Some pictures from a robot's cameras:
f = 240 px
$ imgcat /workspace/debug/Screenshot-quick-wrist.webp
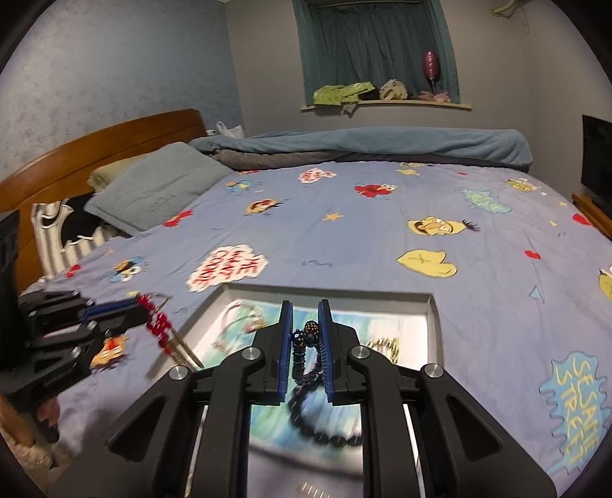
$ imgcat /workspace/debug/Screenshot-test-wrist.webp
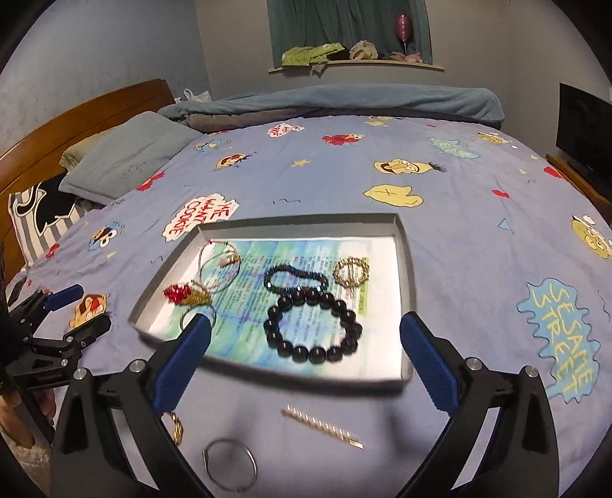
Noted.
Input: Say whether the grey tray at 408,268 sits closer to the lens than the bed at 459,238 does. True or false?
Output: true
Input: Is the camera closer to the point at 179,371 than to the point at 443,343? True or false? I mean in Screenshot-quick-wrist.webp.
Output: true
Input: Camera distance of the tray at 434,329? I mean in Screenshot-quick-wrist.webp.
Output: around 20.4 cm
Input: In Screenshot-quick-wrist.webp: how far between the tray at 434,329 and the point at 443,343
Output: around 3.1 cm
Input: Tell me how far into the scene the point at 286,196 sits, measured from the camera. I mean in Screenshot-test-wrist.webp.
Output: around 41.9 cm
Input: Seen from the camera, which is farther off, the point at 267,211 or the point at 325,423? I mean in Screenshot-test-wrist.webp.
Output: the point at 267,211
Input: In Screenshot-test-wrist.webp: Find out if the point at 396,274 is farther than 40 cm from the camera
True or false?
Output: false
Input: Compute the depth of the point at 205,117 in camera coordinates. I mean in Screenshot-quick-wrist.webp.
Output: around 164.3 cm
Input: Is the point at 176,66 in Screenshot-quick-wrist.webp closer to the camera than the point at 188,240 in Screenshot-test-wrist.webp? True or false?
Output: false
